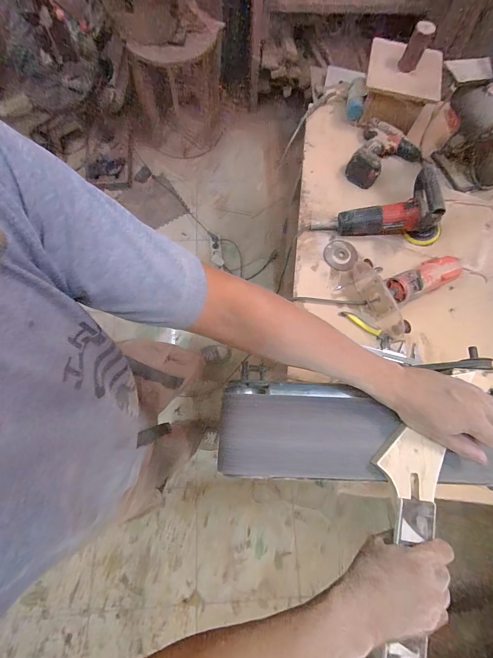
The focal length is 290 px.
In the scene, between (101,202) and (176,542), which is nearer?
(101,202)

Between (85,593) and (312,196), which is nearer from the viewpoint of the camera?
(312,196)

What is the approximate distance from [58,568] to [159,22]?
216.3cm

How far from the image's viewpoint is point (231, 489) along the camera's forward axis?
121.8cm

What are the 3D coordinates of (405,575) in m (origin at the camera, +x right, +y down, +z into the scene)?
(0.174, 0.269, 0.320)

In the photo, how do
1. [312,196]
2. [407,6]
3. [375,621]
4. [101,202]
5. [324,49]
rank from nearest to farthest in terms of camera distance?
[101,202] → [375,621] → [312,196] → [407,6] → [324,49]

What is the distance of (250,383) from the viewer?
0.412m

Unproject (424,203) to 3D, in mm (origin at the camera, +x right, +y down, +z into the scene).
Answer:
(421, -297, 692)

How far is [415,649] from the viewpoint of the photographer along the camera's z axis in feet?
1.112

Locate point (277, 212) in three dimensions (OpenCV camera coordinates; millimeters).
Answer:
(166, -628, 1580)

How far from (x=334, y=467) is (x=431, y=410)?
138 millimetres

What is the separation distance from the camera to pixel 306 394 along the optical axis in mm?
398

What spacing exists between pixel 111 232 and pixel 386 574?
17.40 inches

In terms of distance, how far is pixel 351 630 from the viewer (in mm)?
295

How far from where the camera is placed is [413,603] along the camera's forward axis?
0.309 m

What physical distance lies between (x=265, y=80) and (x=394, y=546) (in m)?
2.188

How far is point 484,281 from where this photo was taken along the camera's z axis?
75.8cm

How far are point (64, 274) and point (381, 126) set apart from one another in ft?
3.236

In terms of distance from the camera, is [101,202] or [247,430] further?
[247,430]

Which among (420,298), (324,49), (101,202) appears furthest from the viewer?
(324,49)

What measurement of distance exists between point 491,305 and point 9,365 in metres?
0.948

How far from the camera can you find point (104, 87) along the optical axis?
140.6 centimetres

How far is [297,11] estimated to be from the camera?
1412 millimetres
